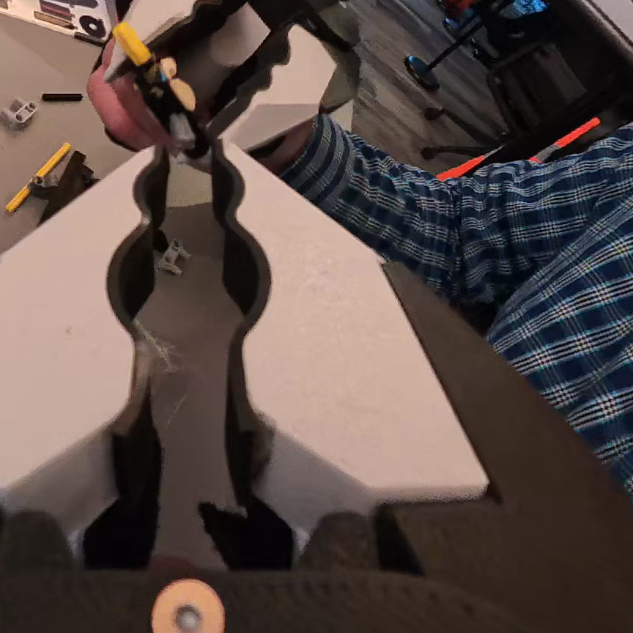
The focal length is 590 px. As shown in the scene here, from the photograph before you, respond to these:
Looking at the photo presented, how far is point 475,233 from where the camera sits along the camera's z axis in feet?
1.516

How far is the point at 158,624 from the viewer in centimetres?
5.4

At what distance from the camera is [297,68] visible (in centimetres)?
19.8

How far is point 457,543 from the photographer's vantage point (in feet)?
0.222
